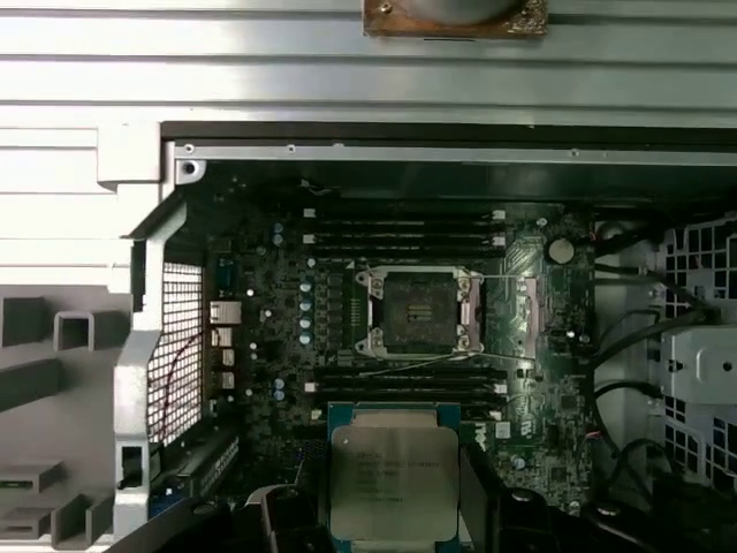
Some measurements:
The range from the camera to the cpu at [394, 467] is 5.9 inches.
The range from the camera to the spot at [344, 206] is 14.5 inches.
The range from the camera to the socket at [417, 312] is 14.5 inches.
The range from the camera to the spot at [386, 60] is 15.5 inches.
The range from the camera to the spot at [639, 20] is 15.6 inches.
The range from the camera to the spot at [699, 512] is 11.6 inches.
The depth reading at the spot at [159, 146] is 8.6 inches.
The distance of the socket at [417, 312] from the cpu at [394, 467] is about 8.7 inches.
